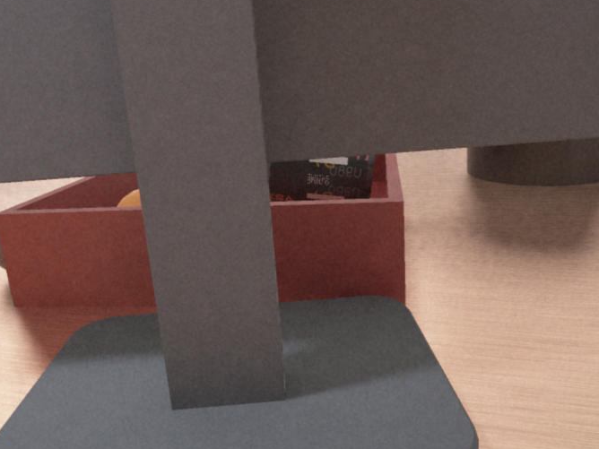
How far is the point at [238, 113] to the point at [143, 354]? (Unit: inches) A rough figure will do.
7
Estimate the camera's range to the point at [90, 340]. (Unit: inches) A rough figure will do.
13
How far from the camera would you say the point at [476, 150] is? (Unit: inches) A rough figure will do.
29
